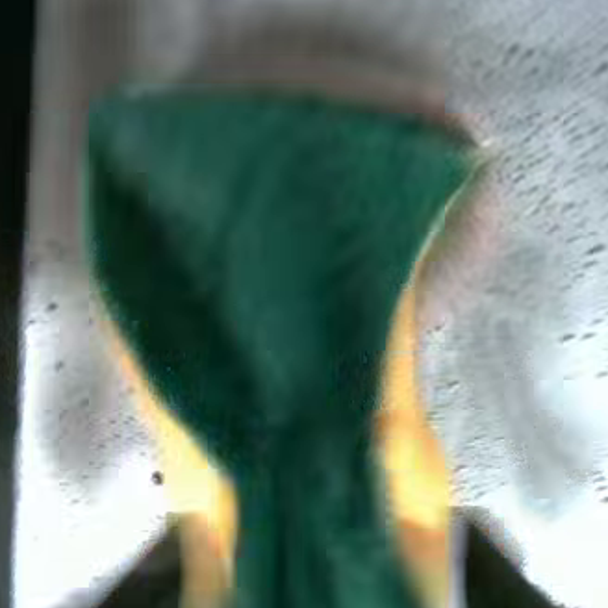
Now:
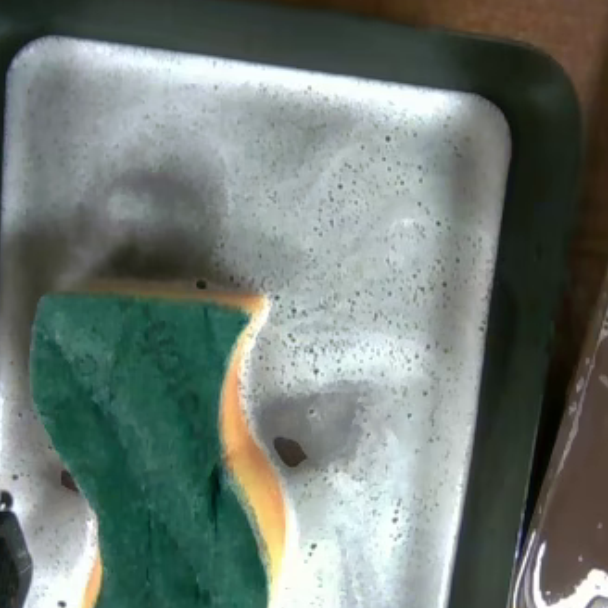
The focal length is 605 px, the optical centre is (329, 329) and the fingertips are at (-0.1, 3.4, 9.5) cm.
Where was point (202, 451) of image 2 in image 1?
[353, 401]
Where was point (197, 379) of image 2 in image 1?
[361, 277]
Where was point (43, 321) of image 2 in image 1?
[99, 147]
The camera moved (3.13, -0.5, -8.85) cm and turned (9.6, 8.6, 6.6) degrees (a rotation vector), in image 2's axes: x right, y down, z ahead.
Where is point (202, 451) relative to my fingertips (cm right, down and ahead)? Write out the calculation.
Match in image 1: (353, 401)
Lens distortion: small
With the camera's turn undone = (353, 401) rotated by (-9.6, -8.6, -6.6) degrees = (276, 509)
Parallax in x = 276 - 202 = 74 px
Pixels from centre = 276 - 329 = -53 px
Depth = (focal length * move right - pixels from centre * move ahead) / parallax = (605 * 3.13 - (-53) * (-8.85)) / 74 = (1893.65 - 469.05) / 74 = 1424.6 / 74 = 19.3 cm
Right of the camera = (x - centre x) * depth / focal length = (202 - 329) * 19.3 / 605 = -4.1 cm
Down from the camera = (y - centre y) * depth / focal length = (451 - 329) * 19.3 / 605 = 3.9 cm
Offset = (right, down, depth) - fingertips = (-4.1, 3.9, 19.3) - (-0.1, 3.4, 9.5) = (-4.0, 0.5, 9.8) cm
Is that point where the fingertips would close? no
